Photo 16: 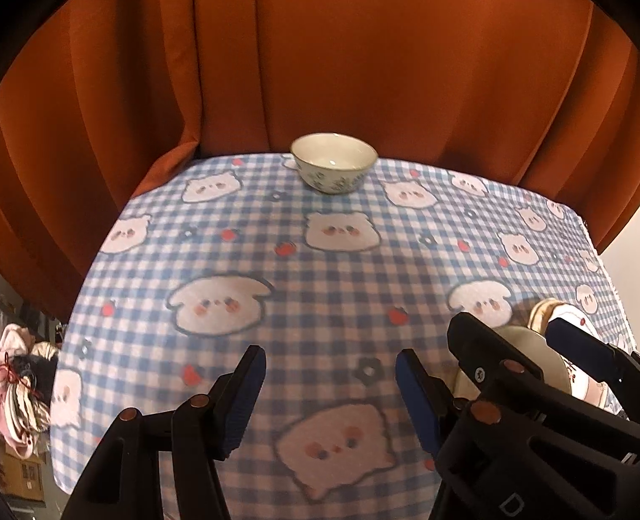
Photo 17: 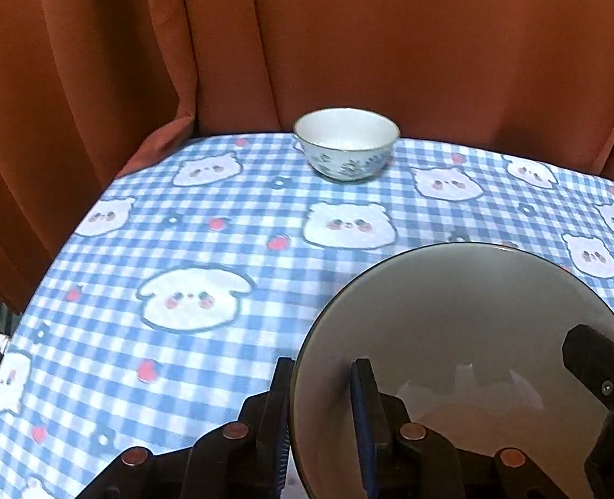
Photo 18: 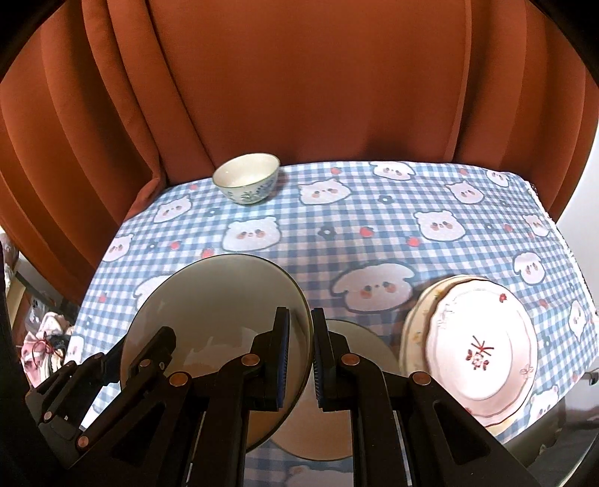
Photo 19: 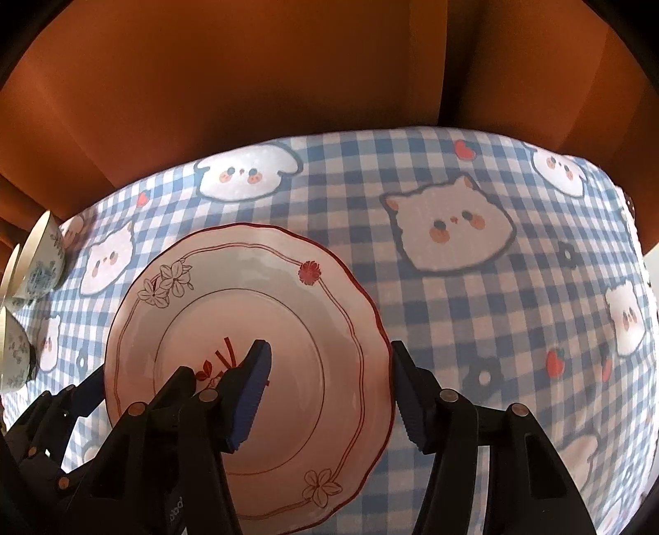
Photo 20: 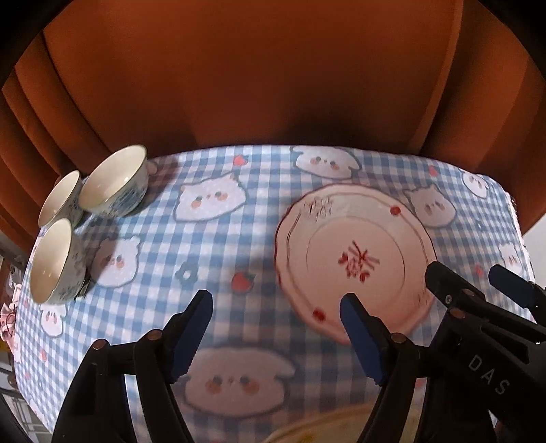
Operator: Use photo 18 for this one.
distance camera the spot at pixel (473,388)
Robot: 169 millimetres
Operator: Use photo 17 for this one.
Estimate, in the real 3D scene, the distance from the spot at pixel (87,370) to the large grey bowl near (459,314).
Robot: 314 millimetres
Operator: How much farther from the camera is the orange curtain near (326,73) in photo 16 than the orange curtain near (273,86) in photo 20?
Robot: 112 millimetres
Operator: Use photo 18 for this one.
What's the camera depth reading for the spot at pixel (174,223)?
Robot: 432 millimetres
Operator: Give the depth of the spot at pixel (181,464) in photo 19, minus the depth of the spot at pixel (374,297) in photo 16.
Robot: -246 millimetres
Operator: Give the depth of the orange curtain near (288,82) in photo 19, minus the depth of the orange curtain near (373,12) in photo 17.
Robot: -189 millimetres
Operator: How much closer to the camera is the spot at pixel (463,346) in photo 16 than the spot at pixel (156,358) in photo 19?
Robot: 37 millimetres
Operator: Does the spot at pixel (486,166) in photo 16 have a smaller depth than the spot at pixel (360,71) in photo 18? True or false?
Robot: false
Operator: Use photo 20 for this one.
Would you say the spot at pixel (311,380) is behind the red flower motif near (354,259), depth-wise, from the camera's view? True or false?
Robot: false
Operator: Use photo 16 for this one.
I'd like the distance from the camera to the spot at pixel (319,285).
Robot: 290 millimetres
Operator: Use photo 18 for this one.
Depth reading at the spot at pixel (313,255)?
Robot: 344 millimetres
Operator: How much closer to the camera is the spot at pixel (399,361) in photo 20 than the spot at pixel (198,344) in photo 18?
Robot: 87 millimetres
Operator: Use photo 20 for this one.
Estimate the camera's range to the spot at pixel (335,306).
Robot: 187 millimetres
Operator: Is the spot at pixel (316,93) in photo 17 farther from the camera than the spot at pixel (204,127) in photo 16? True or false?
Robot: true
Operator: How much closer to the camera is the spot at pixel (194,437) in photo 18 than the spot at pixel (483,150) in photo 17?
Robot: 438 millimetres
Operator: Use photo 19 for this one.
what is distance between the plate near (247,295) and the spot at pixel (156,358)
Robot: 75 millimetres
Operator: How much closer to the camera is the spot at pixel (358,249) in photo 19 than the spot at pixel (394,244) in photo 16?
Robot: 175 millimetres
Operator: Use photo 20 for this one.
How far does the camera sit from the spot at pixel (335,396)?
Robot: 150 millimetres
